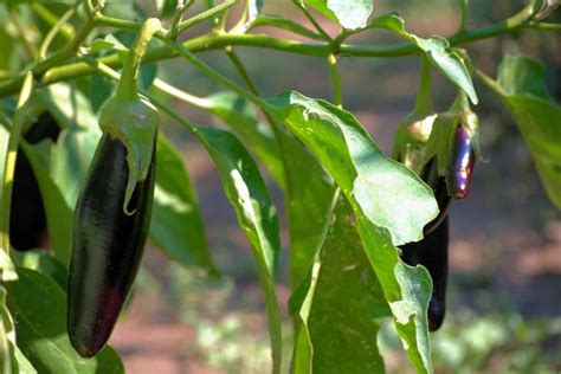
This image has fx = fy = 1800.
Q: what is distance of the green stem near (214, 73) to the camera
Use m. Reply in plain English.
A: Roughly 1.032 m from the viewpoint.
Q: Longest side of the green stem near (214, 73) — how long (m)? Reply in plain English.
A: Somewhere around 0.067 m.
